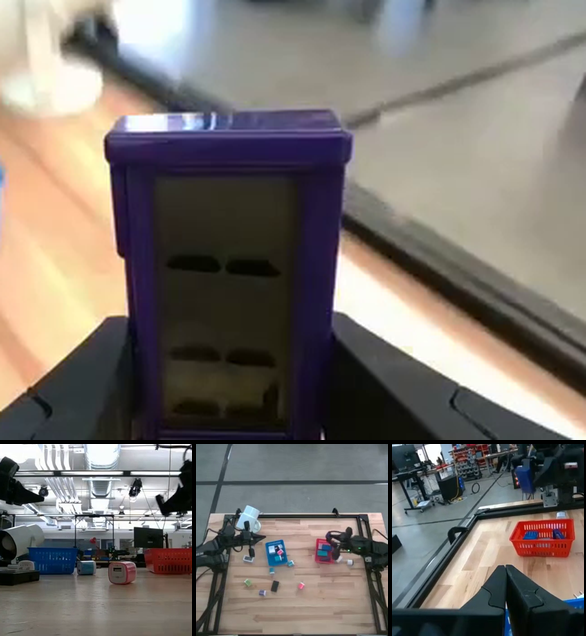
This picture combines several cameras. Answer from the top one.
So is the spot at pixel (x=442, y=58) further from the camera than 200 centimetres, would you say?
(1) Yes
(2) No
1

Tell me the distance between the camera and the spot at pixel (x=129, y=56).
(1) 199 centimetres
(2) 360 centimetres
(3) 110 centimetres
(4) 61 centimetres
4

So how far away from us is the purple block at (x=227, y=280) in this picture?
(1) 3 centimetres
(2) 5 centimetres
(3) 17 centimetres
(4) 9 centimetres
4

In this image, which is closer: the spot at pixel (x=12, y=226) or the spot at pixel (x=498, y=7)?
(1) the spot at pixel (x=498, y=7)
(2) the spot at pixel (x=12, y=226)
2

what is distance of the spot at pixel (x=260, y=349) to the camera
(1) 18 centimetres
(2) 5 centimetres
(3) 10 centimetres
3

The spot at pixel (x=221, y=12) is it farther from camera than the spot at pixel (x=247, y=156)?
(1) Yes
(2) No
1

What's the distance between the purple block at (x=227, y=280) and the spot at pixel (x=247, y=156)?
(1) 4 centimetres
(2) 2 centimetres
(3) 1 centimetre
2

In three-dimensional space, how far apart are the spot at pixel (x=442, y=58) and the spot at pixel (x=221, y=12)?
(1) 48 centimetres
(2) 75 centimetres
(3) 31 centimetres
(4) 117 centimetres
4

